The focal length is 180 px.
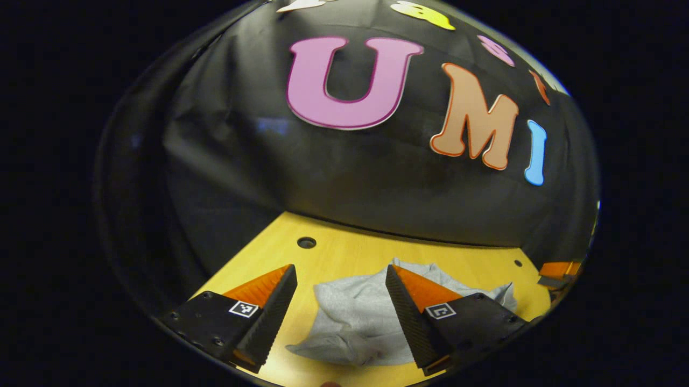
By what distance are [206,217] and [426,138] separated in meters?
0.668

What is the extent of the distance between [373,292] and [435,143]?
0.389 metres

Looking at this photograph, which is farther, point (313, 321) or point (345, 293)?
point (345, 293)

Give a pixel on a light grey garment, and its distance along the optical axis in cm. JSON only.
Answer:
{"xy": [355, 317], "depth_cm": 22.8}

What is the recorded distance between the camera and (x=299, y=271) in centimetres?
34.7

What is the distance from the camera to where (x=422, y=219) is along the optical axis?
0.461 m

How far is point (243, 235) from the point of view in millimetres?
497

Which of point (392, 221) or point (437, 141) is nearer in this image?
point (437, 141)

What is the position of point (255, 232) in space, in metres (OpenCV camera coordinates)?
(-0.299, 0.141, 0.514)

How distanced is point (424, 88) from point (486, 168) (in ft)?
0.937

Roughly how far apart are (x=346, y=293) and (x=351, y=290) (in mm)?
14

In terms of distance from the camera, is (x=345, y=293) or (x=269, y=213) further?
(x=269, y=213)

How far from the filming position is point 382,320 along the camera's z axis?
22.4 centimetres

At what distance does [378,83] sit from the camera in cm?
27.3

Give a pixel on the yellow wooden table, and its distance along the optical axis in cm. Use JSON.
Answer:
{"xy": [344, 255], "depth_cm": 42.7}

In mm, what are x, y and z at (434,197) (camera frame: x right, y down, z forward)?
(242, 6, 415)

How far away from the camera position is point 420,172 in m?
0.372

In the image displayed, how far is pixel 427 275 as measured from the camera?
0.363m

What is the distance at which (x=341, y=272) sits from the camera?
36.8 cm
